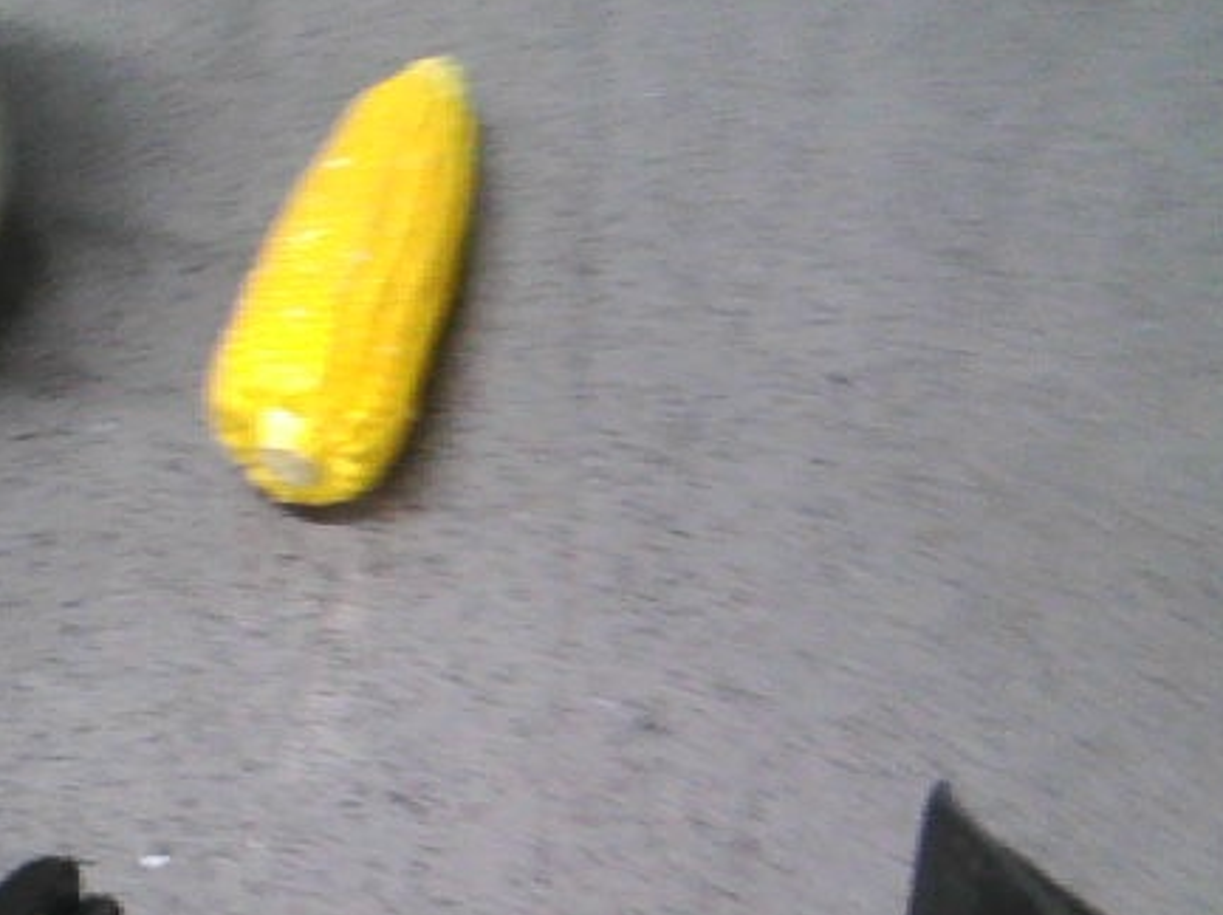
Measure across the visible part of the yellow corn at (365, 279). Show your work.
Actual span ~ 5.3 cm
Edges: (264, 242), (446, 310)
Span in pixels = sqrt((446 - 264)**2 + (310 - 242)**2) = 194 px
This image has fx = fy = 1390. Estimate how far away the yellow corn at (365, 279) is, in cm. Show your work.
Distance from the camera = focal length * actual span / span in pixels = 1390 * 5.3 / 194 = 38.0 cm
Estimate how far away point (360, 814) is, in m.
0.320
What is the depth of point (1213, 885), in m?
0.314
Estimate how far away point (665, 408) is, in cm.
40.0
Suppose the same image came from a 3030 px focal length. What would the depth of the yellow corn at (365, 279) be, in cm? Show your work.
Distance from the camera = focal length * actual span / span in pixels = 3030 * 5.3 / 194 = 82.8 cm
